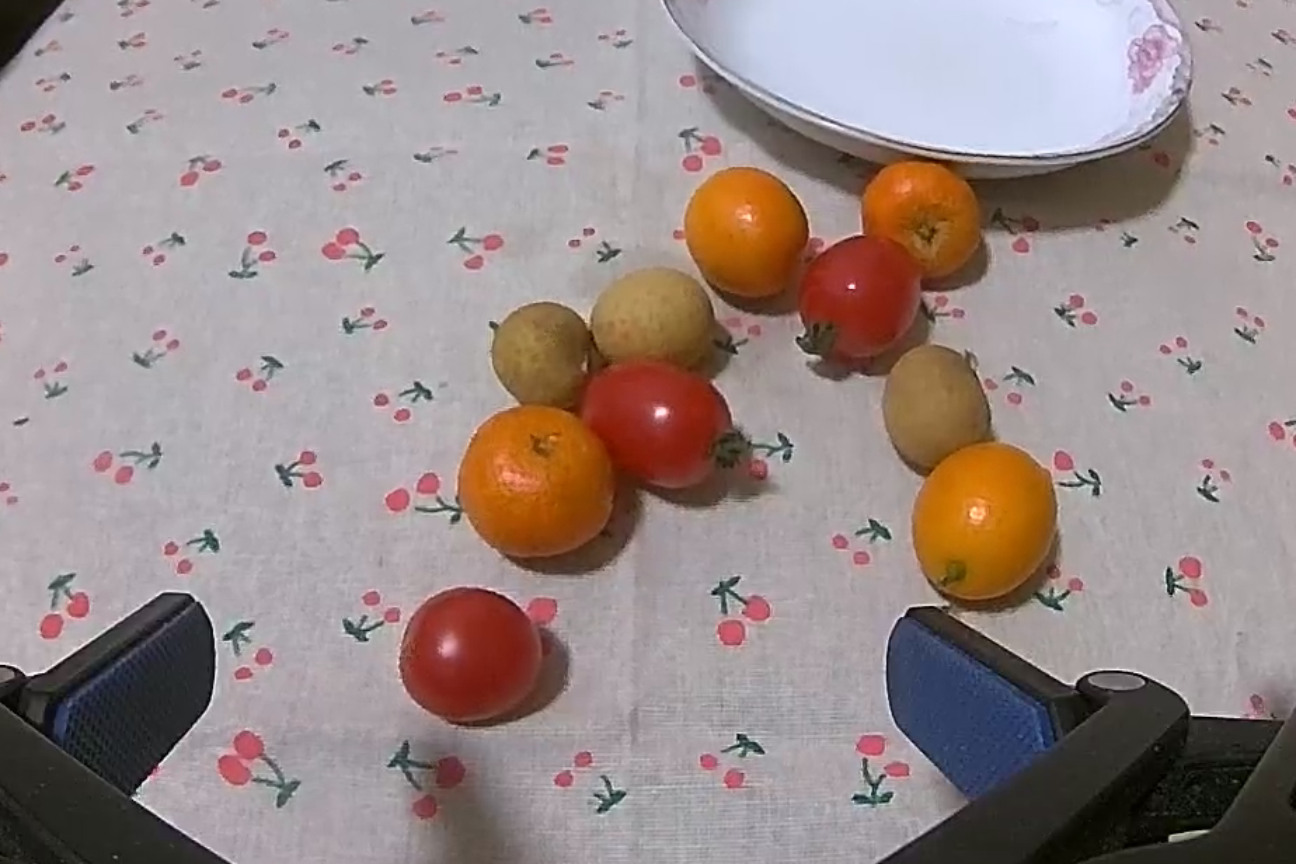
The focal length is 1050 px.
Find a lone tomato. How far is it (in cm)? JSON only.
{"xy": [471, 655], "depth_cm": 20.3}
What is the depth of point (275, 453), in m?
0.260
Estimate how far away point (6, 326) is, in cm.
29.0
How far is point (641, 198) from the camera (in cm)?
31.0
